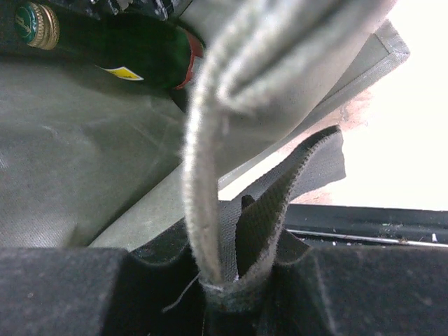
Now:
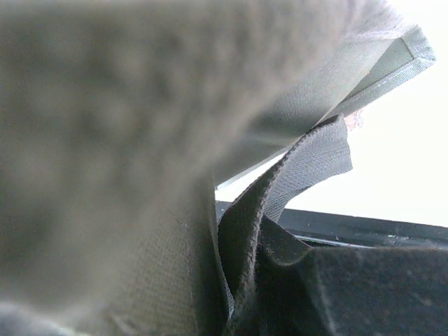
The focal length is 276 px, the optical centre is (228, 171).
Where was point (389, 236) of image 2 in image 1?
[384, 224]
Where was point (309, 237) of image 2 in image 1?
[307, 231]
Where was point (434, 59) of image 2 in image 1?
[408, 52]
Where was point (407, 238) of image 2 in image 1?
[401, 225]
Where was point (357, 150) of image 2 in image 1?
[345, 142]
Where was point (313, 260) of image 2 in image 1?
on the gripper
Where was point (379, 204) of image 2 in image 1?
[370, 193]
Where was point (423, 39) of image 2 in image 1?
[395, 34]
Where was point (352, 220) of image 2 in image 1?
[347, 211]
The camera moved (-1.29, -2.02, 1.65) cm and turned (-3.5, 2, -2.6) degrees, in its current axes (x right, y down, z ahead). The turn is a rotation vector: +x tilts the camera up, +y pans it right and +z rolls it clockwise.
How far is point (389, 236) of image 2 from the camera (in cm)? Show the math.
In image 1: (384, 224)
Lens distortion: small
With the camera's turn undone = (384, 224) rotated by (3.5, -2, 2.6) degrees = (368, 212)
Parallax in y = 212 - 236 = -24 px
Pixels from centre = 212 - 171 = 41 px
Depth = (focal length * move down - pixels from centre * move ahead) / parallax = (276 * (-2.02) - 41 * 1.65) / (-24) = (-557.52 - 67.65) / (-24) = -625.17 / (-24) = 26.0 cm
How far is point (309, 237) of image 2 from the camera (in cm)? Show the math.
In image 1: (307, 231)
Lens distortion: small
With the camera's turn undone = (307, 231) rotated by (3.5, -2, 2.6) degrees = (293, 216)
Parallax in y = 216 - 237 = -21 px
Pixels from centre = 216 - 171 = 45 px
Depth = (focal length * move down - pixels from centre * move ahead) / parallax = (276 * (-2.02) - 45 * 1.65) / (-21) = (-557.52 - 74.25) / (-21) = -631.77 / (-21) = 30.1 cm
